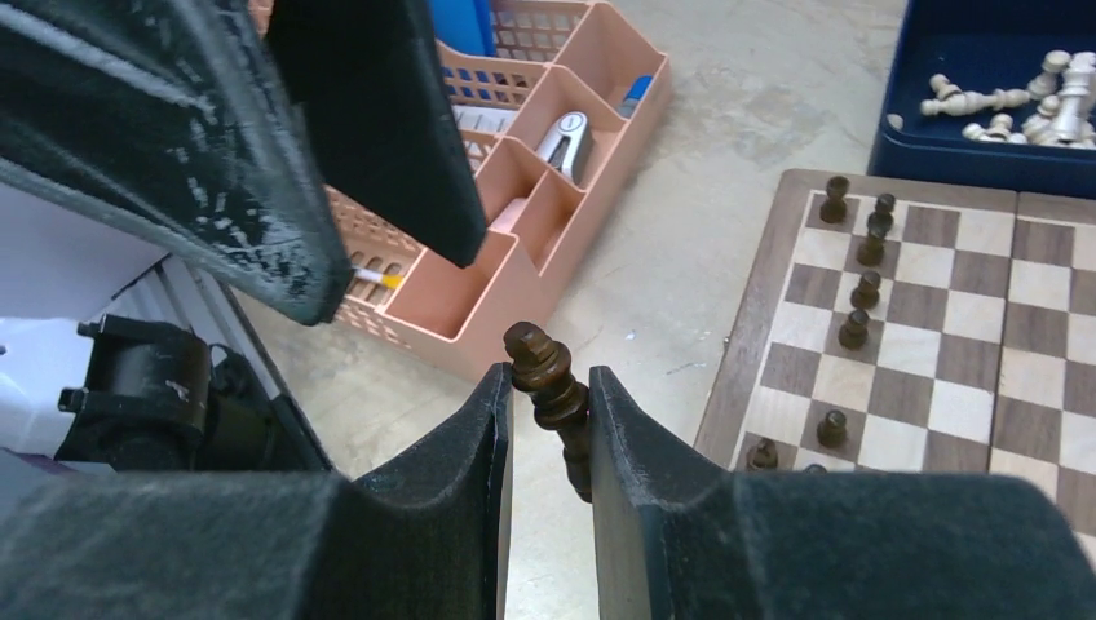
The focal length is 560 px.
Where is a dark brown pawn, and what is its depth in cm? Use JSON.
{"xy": [831, 213], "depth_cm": 37.6}
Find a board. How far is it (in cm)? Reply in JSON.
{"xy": [957, 390], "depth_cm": 30.8}
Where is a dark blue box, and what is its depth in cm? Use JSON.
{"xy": [980, 41], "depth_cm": 44.7}
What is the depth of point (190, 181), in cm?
8.4
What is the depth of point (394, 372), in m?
0.450
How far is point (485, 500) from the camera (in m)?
0.073
